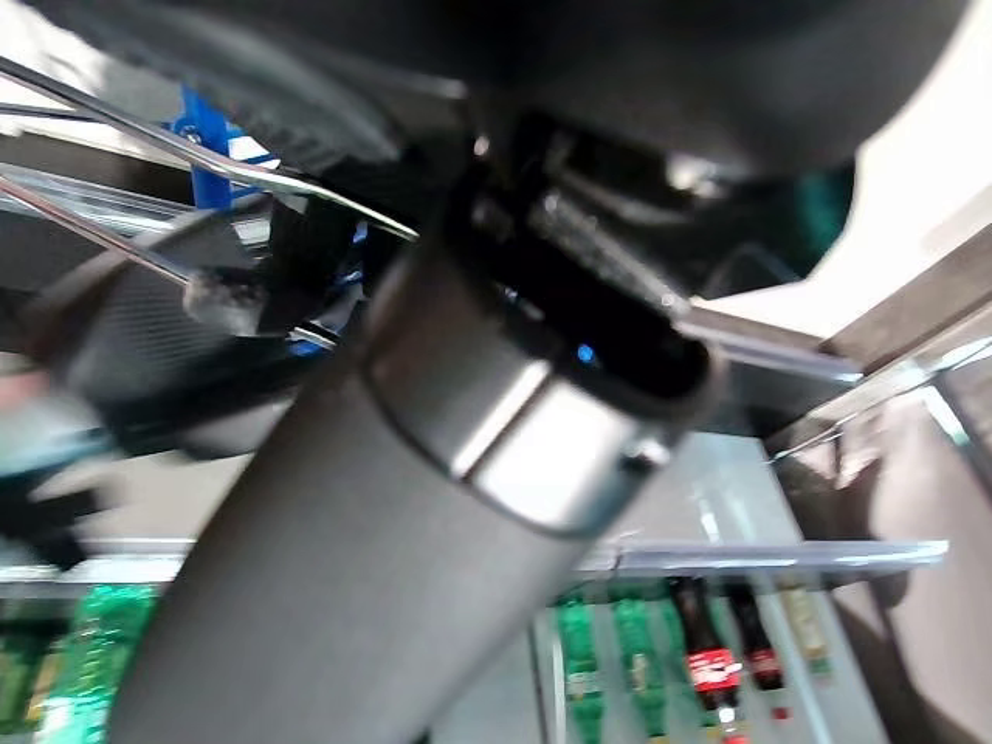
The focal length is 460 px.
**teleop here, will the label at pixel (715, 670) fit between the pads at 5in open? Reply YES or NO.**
YES

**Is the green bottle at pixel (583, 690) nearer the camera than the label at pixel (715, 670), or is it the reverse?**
The label

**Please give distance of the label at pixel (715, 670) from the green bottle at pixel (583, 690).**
About 21.6cm

